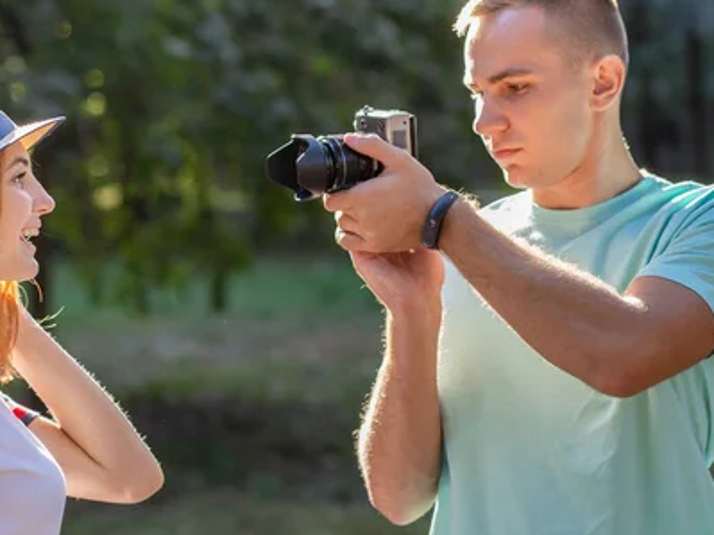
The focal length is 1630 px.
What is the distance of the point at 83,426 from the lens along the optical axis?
261 centimetres

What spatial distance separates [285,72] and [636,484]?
6510 mm

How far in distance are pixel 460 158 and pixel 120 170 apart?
1.96m

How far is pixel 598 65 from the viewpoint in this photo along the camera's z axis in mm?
2536

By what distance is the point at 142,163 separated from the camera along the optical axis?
901cm

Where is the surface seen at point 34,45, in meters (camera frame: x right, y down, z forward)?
(-1.46, -1.01, 7.36)

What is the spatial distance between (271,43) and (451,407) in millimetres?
6278

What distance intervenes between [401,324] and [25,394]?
6.42 meters

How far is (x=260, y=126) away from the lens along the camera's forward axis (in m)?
8.20

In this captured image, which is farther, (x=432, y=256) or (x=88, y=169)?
(x=88, y=169)

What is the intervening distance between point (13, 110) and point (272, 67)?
84.3 inches

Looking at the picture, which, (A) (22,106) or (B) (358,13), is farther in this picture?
(B) (358,13)

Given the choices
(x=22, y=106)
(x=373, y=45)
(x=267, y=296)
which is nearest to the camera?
(x=22, y=106)

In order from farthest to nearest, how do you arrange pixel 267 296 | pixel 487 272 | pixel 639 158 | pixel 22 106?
pixel 639 158, pixel 267 296, pixel 22 106, pixel 487 272

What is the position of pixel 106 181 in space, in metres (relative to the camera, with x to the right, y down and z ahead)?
(-1.41, -0.48, 9.15)

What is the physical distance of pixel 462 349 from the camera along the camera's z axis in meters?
2.60

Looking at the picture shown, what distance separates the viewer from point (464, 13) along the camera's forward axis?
2.62 m

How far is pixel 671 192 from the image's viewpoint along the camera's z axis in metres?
2.51

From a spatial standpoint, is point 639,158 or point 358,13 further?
point 639,158

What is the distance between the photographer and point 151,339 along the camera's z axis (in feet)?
49.3

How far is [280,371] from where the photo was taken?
1278 centimetres

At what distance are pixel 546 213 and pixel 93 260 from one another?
762 centimetres

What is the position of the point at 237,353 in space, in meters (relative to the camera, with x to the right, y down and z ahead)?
(-1.03, 0.74, 14.05)
